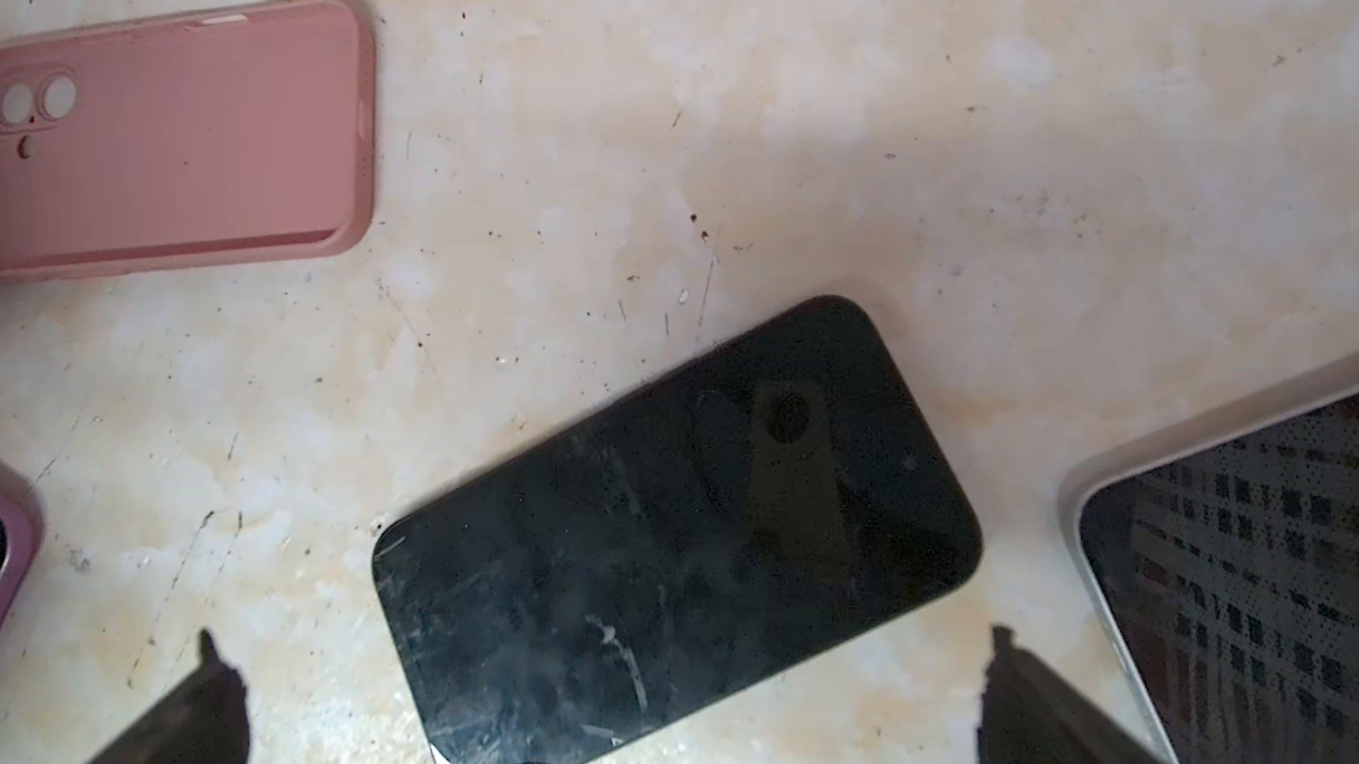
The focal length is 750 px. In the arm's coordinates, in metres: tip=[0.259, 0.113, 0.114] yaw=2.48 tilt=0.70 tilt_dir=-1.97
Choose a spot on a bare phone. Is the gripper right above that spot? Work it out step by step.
Bare phone: at (675, 544)
Going straight down, the gripper lands at: (686, 592)
Error right in the picture ≈ -0.002 m
Error up in the picture ≈ 0.011 m
Picture right, in the arm's axes = (cos(yaw), sin(yaw)) = (cos(2.48), sin(2.48)) = (-0.789, 0.614)
Picture up, in the arm's axes = (-sin(yaw), cos(yaw)) = (-0.614, -0.789)
Move = error right × picture right + error up × picture up = -0.002 × (-0.789, 0.614) + 0.011 × (-0.614, -0.789) = (-0.005, -0.010) m
Goal = tip + move = (0.259, 0.113) + (-0.005, -0.010) = (0.254, 0.103) m
Distance to move = √((-0.005)² + (-0.010)²) = 0.011 m
Lined up (within 0.02 m)? 0.011 < 0.02, so yes
